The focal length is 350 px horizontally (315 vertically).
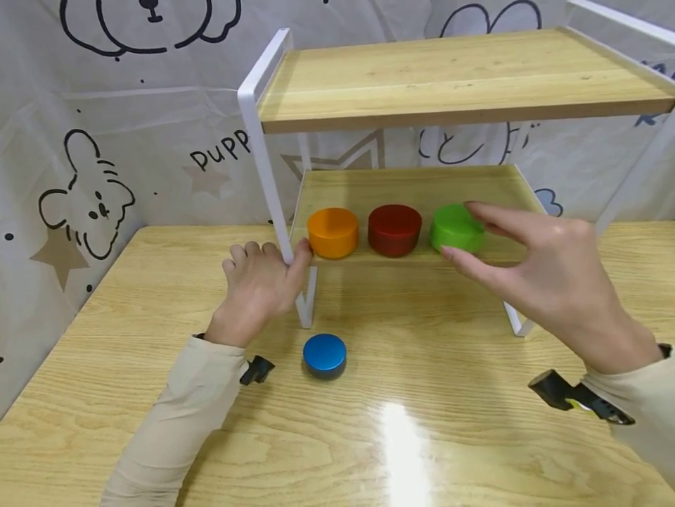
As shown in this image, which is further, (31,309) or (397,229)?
(31,309)

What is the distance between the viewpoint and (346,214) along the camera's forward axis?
37.8cm

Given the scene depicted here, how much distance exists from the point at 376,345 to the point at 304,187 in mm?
260

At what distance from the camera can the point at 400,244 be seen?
364 mm

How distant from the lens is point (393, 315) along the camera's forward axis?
19.87 inches

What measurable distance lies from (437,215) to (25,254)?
53.5cm

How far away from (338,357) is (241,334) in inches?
5.77

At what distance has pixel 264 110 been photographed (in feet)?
0.877

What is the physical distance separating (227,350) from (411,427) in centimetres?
23.5

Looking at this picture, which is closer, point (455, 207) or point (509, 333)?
point (455, 207)

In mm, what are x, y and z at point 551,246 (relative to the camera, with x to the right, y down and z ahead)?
(142, -5, 246)

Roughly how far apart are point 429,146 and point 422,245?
0.251 m

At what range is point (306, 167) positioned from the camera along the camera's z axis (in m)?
0.506

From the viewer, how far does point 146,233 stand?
675 millimetres

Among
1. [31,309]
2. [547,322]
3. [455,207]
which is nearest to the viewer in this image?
[547,322]

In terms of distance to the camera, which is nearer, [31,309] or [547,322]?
[547,322]

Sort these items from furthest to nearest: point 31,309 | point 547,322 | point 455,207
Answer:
point 31,309 → point 455,207 → point 547,322

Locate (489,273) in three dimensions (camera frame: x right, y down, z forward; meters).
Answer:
(0.115, 0.016, 0.276)

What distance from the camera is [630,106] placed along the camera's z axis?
235 millimetres

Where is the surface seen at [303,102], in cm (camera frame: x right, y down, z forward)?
(-2.7, -13.2, 27.3)

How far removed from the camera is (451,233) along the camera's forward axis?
0.356 metres

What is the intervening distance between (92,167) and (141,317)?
0.309 metres

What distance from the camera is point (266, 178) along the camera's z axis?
0.932 feet
